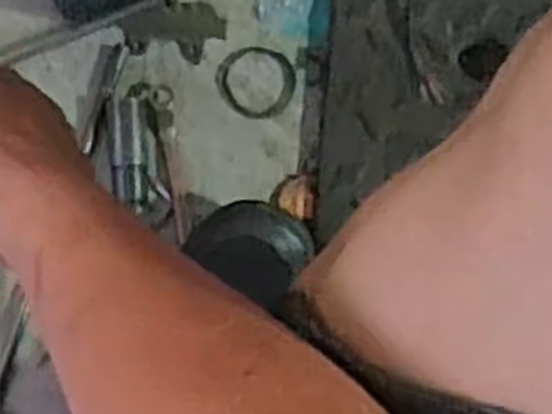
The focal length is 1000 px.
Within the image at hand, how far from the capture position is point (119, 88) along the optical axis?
688 millimetres

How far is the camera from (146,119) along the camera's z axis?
2.242 ft

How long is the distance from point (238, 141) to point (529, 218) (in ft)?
1.458

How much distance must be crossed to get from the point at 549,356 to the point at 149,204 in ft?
1.438

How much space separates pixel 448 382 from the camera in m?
0.289

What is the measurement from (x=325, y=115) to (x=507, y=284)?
1.464ft

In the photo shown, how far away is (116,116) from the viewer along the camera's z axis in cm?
67.1

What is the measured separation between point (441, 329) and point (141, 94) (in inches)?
17.18

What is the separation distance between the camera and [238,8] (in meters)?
0.713

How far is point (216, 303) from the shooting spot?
1.044 ft

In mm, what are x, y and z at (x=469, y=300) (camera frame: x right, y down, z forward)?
(52, 25, 286)

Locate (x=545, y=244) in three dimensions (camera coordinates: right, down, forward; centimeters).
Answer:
(6.9, 0.9, 27.4)

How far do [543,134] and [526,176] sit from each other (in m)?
0.012

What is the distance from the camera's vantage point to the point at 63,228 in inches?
14.21

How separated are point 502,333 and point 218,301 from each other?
87 mm

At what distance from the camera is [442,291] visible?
0.961ft

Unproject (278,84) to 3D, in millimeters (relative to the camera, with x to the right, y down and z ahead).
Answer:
(1, -87, 714)

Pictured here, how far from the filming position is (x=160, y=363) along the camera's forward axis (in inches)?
11.52
